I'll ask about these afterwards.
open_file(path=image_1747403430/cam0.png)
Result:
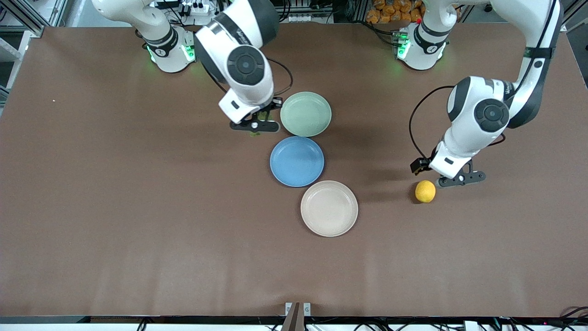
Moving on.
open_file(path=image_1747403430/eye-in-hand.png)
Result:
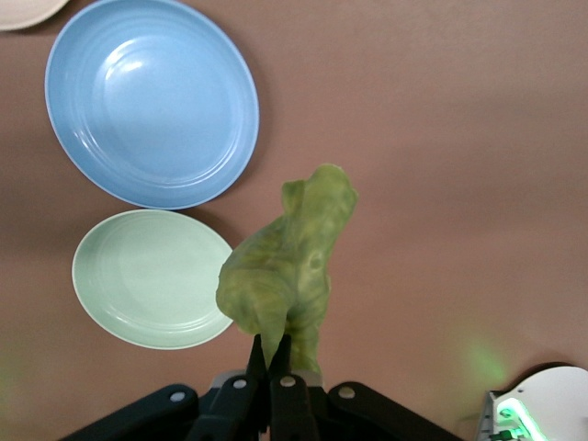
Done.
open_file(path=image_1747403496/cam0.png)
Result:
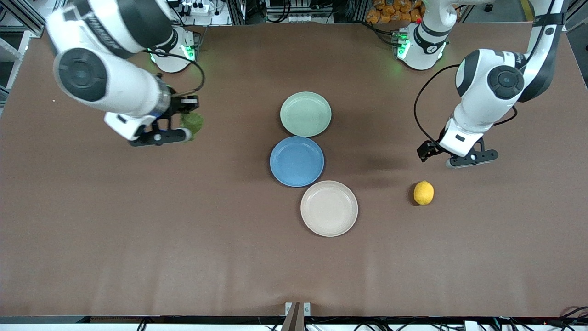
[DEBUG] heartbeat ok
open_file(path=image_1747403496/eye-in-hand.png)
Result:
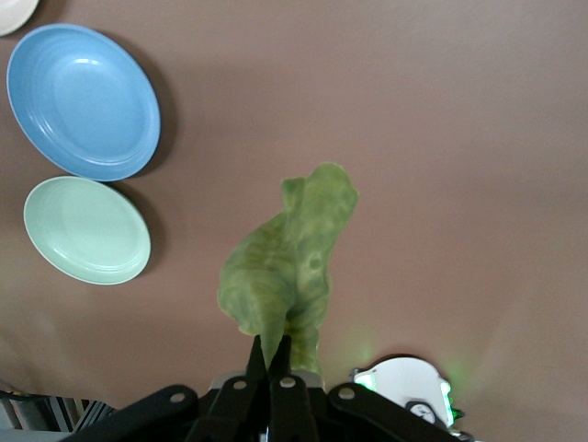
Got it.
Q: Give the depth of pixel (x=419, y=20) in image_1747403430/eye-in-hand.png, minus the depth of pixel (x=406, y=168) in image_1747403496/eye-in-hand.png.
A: -15.9 cm
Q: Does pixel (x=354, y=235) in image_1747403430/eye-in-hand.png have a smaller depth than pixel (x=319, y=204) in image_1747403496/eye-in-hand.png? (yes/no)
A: no
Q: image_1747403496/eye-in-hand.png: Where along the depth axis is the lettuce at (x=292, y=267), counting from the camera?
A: approximately 15.5 cm
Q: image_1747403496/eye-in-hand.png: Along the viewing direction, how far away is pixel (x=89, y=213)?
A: approximately 56.0 cm
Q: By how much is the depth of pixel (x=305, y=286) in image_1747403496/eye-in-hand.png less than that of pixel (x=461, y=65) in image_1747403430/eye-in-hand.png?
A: 20.6 cm
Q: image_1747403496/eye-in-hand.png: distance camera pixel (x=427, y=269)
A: approximately 58.0 cm
